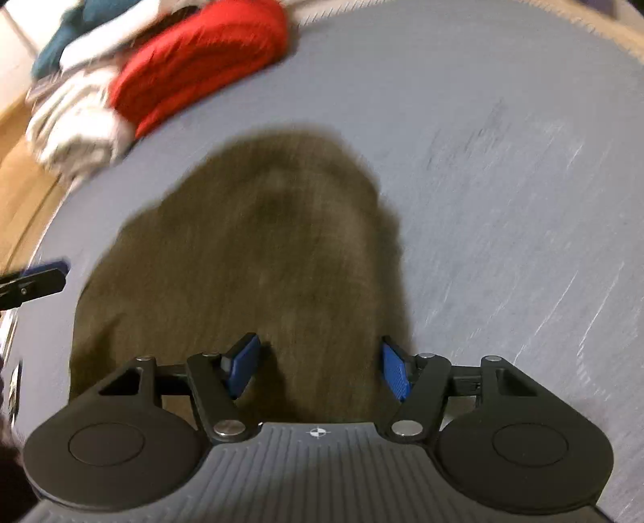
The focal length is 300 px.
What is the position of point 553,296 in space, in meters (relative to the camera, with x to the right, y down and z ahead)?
(0.150, 0.015, 0.153)

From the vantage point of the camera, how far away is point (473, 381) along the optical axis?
8.2 centimetres

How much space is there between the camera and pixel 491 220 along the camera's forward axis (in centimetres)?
20.0

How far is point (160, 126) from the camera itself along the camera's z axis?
79.2 cm

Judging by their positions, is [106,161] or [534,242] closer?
[534,242]

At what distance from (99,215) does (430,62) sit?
2.561 ft

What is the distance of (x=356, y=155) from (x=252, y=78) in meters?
0.56

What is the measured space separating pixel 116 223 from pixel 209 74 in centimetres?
52.3

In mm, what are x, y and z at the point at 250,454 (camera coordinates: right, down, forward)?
(-14, 35, 50)

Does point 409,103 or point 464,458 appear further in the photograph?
point 409,103

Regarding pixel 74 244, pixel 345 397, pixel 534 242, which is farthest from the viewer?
pixel 74 244

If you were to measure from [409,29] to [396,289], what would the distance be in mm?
647

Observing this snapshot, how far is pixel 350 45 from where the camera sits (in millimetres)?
539

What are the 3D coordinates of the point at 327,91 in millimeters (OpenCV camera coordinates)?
(9, -290, 421)

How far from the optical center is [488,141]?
0.24m

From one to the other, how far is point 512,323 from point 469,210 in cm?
9.7

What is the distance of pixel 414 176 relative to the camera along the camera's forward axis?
254 mm

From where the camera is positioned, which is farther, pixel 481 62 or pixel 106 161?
pixel 106 161

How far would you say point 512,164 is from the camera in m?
0.22

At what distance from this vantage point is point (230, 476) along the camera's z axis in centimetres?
4.3

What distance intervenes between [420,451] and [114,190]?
85.3cm

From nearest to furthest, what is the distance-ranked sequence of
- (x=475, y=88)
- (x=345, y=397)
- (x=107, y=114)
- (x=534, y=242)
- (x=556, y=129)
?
1. (x=345, y=397)
2. (x=534, y=242)
3. (x=556, y=129)
4. (x=475, y=88)
5. (x=107, y=114)

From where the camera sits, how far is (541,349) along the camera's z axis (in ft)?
0.46
